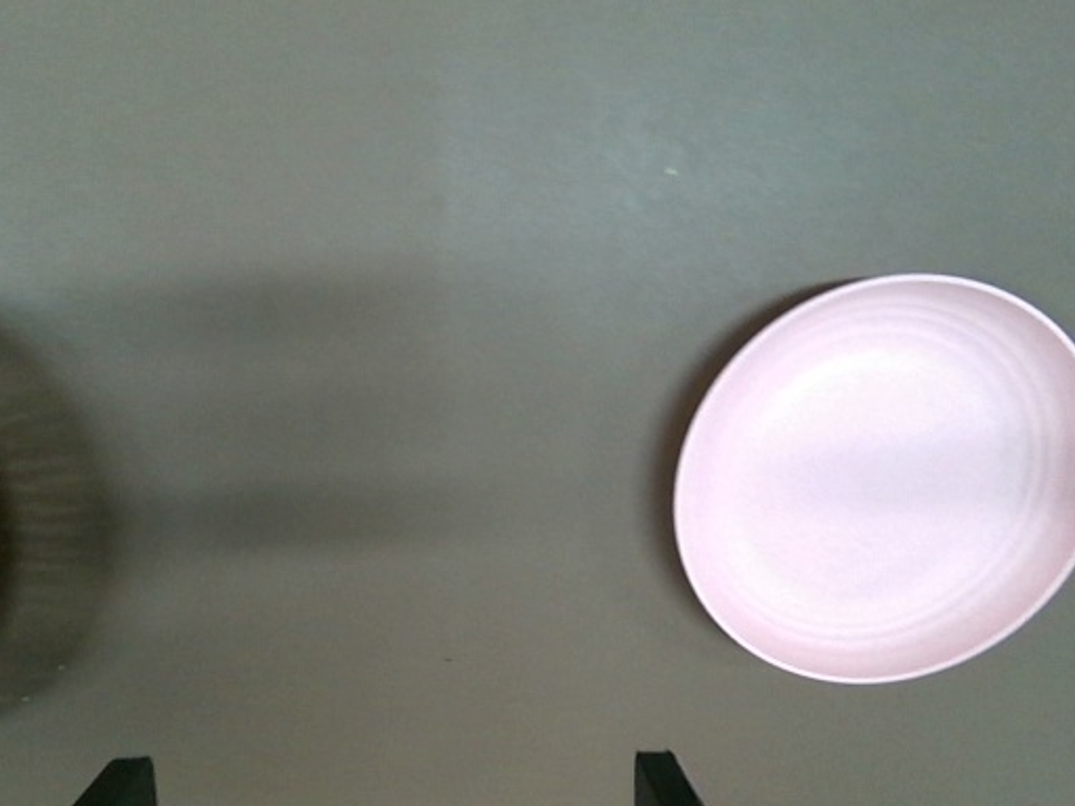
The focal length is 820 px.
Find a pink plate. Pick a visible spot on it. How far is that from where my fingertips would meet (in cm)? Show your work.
Where the fingertips would meet: pixel (396, 769), depth ~ 16.4 cm
Pink plate: pixel (891, 490), depth ~ 39.4 cm
Ahead = object depth - fingertip depth = 39.4 - 16.4 = 23.0 cm
Right of the fingertips ~ 22.6 cm
Down from the fingertips ~ -5.2 cm
Total distance = sqrt(ahead**2 + right**2 + down**2) = sqrt(23.0**2 + 22.6**2 + (-5.2)**2) = 32.7 cm
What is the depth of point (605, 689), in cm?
43.2
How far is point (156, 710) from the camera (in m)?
0.441
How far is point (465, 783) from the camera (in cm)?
45.0
